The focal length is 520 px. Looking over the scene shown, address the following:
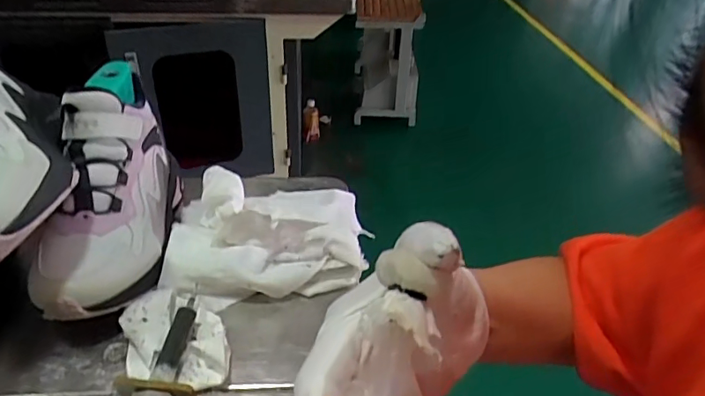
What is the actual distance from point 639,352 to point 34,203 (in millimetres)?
404

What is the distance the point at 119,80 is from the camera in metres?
0.51

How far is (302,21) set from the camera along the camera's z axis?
1540 mm

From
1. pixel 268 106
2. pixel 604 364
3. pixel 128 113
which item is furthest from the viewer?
pixel 268 106

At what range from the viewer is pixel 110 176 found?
1.497 ft

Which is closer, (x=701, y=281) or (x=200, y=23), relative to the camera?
(x=701, y=281)

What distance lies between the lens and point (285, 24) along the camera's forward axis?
156.3 centimetres

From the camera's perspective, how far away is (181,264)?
1.490ft

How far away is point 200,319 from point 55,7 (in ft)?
4.60

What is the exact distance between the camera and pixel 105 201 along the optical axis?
449 mm

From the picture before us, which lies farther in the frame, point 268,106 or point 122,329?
point 268,106

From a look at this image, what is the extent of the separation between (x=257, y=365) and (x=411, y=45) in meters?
2.02

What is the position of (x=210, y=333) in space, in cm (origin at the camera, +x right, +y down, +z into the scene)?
(-11.7, 11.1, 43.0)

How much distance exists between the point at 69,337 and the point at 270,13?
1250mm

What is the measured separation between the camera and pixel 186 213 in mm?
532

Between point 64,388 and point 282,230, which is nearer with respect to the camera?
point 64,388

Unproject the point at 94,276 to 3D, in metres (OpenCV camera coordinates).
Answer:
(-0.203, 0.062, 0.412)

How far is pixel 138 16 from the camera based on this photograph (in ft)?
4.83

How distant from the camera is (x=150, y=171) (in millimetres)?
505

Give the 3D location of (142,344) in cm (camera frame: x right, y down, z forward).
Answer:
(-16.1, 11.2, 40.1)

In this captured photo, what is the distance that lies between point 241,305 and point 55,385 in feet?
0.49

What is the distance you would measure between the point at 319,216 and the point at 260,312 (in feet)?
0.39

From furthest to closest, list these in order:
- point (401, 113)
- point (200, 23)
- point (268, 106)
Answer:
point (401, 113), point (268, 106), point (200, 23)
